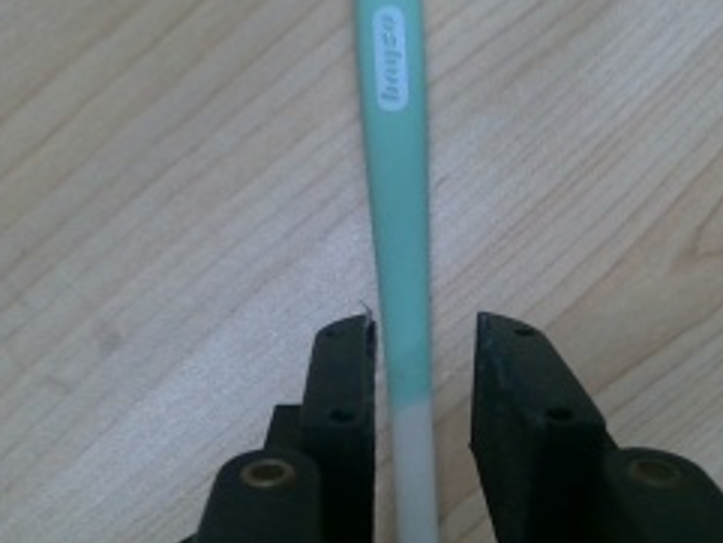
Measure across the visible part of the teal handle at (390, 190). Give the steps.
Physical size ≈ 1.3 cm
Edges: (370, 192), (427, 188)
Apparent size = √((427 − 370)² + (192 − 188)²) = 57 px
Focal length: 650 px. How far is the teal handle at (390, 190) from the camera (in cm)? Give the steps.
Depth = focal length × physical size / apparent size = 650 × 1.3 / 57 = 14.8 cm
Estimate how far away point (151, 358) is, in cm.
15.2
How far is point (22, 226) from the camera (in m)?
0.16
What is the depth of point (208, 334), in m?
0.15
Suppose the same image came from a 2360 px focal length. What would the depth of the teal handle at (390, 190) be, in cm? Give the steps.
Depth = focal length × physical size / apparent size = 2360 × 1.3 / 57 = 53.8 cm
